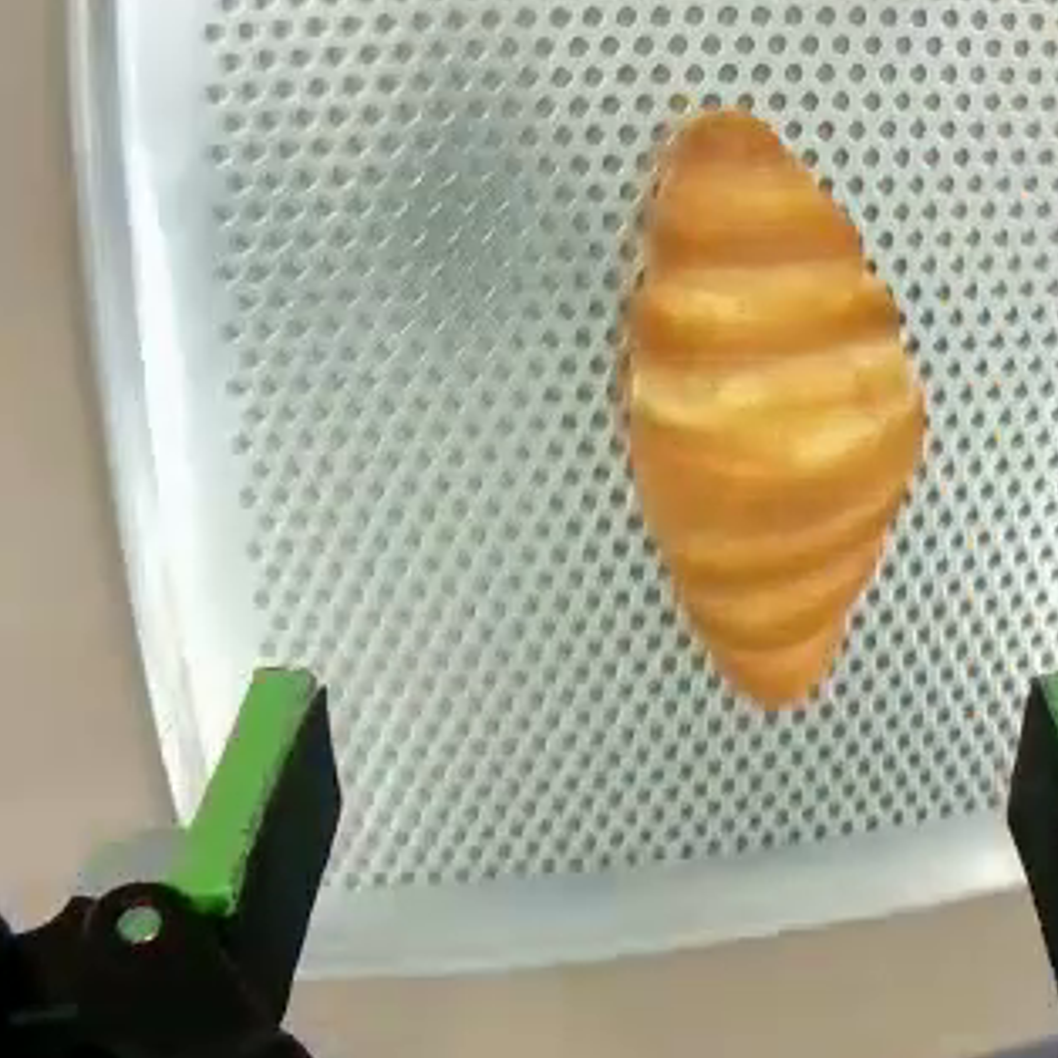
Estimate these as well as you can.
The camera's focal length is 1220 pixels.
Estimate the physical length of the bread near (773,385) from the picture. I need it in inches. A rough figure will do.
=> 6 in or so.
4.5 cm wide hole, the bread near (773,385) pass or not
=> No.
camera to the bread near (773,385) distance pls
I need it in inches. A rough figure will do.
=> I'd estimate 10 in.
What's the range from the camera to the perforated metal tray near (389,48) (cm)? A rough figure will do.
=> The depth is 27 cm.
